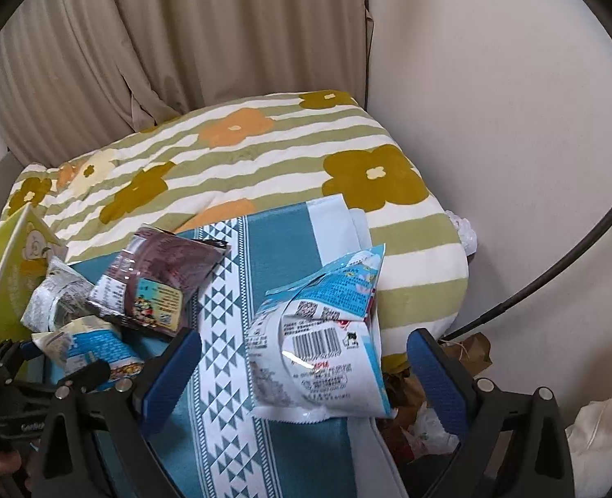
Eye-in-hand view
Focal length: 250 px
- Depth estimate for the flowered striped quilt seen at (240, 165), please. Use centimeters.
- I'd say 63.8 centimeters.
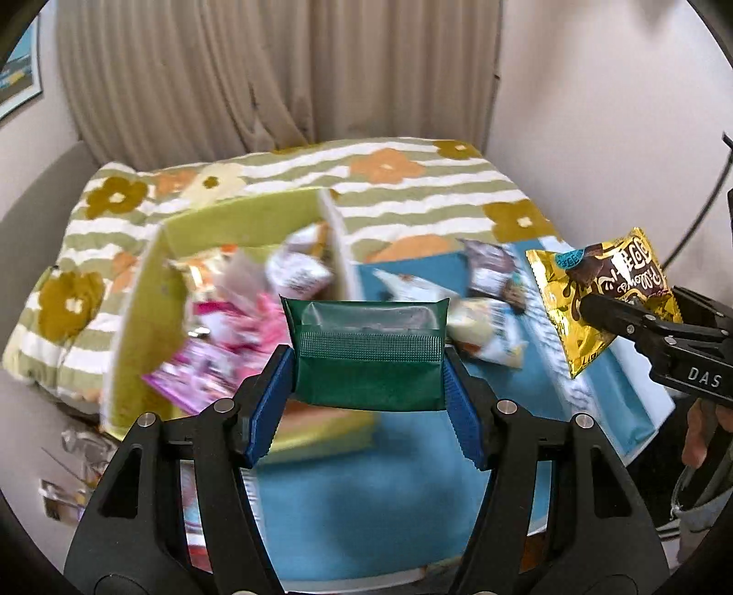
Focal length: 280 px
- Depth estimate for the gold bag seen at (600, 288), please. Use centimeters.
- I'd say 14.2 centimeters.
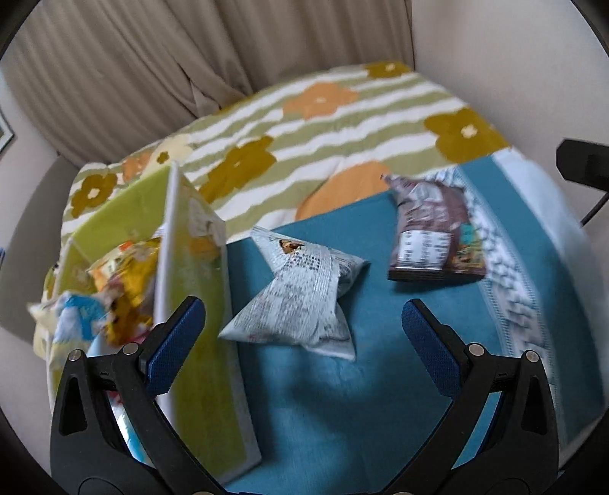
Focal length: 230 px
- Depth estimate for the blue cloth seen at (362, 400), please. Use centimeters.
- I'd say 15.7 centimeters.
